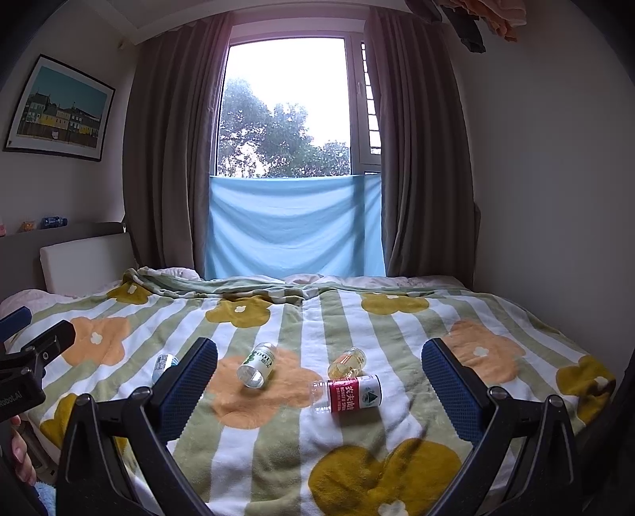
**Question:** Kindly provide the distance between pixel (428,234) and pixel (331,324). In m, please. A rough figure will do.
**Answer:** 0.86 m

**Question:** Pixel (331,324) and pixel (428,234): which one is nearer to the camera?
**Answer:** pixel (331,324)

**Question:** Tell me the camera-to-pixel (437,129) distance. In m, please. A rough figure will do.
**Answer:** 1.14 m

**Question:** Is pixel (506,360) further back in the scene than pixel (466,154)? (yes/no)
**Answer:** no

